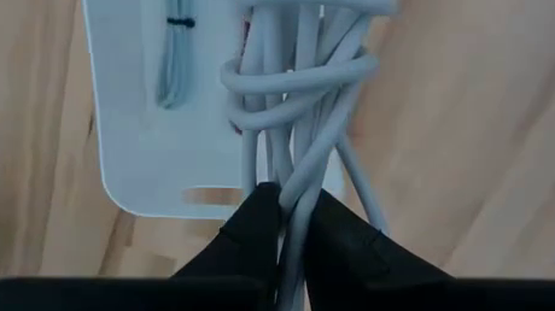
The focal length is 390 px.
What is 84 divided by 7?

Twelve

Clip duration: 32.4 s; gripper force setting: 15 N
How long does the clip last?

32.4 s

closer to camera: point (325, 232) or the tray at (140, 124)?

point (325, 232)

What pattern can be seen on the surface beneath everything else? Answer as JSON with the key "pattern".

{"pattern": "wood grain"}

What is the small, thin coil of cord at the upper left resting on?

The small coil of cord is resting on a white, flat, tray-like object.

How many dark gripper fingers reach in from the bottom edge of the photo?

Two fingers

